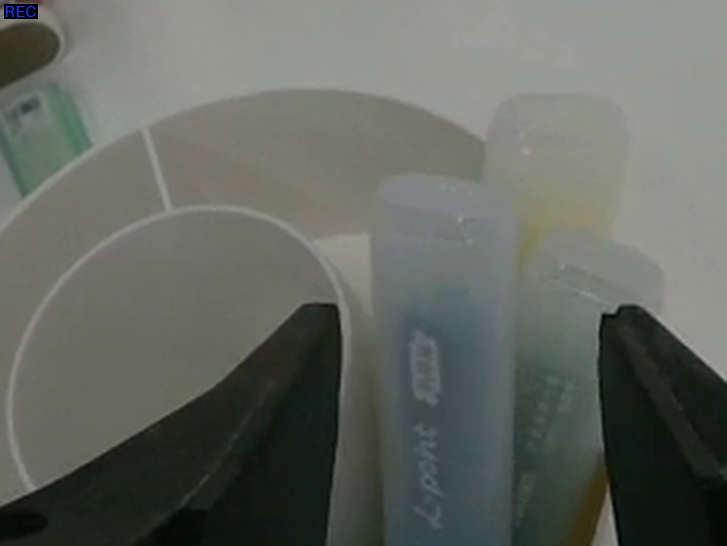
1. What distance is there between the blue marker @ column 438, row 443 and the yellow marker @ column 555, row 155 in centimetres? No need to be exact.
From the blue marker @ column 438, row 443 to the yellow marker @ column 555, row 155 it is 5 cm.
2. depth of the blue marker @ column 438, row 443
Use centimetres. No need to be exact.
The blue marker @ column 438, row 443 has a depth from the camera of 17 cm.
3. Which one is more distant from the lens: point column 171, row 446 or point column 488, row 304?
Comparing how far point column 171, row 446 and point column 488, row 304 are from the camera, the farther is point column 488, row 304.
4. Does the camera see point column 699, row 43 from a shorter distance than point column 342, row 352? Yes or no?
No
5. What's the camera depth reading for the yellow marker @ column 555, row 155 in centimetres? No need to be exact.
The yellow marker @ column 555, row 155 appears at a camera distance of 16 cm.
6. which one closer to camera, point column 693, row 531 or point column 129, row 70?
Between point column 693, row 531 and point column 129, row 70, the lens is nearest to point column 693, row 531.
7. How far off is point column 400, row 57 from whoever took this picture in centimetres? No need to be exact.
From the viewpoint of this photo, point column 400, row 57 is 35 cm away.
